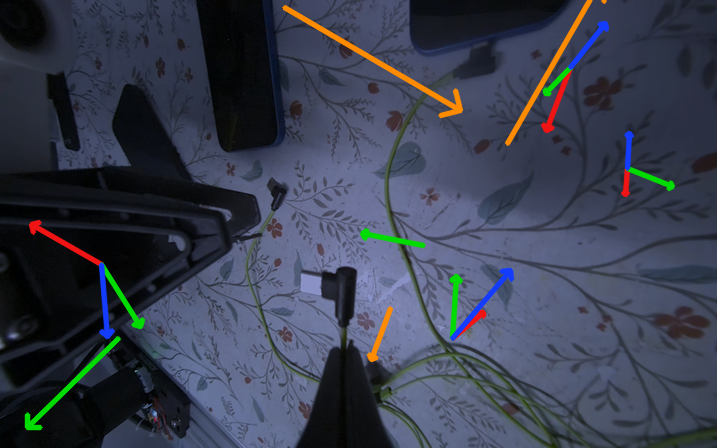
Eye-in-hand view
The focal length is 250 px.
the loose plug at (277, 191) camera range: 20.4cm
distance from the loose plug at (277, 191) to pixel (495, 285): 16.5cm
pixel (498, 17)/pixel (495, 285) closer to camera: pixel (498, 17)
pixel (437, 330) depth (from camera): 17.0cm
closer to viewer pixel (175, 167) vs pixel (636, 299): pixel (636, 299)
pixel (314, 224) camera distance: 20.0cm
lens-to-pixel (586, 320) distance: 13.2cm
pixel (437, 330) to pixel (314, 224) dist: 11.3cm
